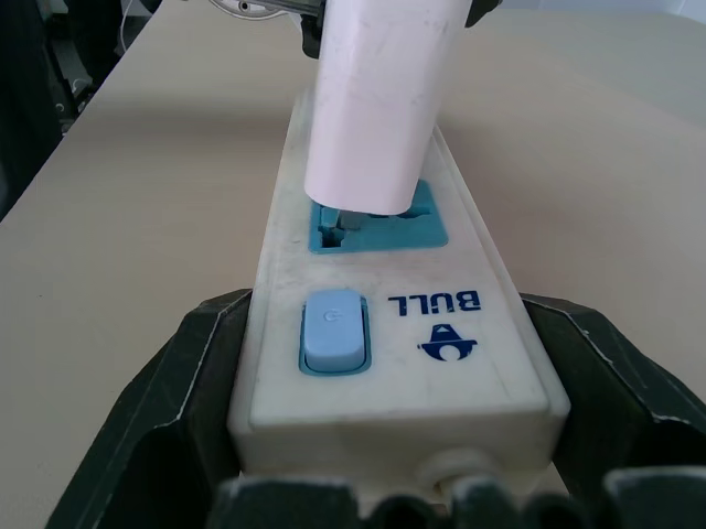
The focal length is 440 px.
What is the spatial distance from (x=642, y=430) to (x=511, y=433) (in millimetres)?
18

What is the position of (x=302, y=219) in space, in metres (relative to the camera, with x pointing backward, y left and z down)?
(-0.109, 0.011, -0.011)

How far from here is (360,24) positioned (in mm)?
70

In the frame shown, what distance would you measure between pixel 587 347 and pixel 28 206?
202mm

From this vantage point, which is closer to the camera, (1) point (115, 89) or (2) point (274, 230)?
(2) point (274, 230)

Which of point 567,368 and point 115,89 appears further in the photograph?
point 115,89

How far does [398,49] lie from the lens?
0.072m

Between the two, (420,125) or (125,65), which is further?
(125,65)

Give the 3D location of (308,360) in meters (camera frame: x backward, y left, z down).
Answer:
(-0.073, 0.007, 0.016)

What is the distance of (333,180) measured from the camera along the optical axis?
87mm

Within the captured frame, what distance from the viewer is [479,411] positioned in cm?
6.7

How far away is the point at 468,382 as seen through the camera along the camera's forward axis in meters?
0.071

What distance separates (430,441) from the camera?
71 millimetres

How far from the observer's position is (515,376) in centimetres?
7.1

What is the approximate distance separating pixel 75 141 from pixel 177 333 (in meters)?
0.200

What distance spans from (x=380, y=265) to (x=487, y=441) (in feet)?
0.130

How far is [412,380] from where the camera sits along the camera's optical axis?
0.072 meters

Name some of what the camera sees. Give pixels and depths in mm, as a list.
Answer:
- charger [380, 104]: 76 mm
- strip [485, 332]: 78 mm
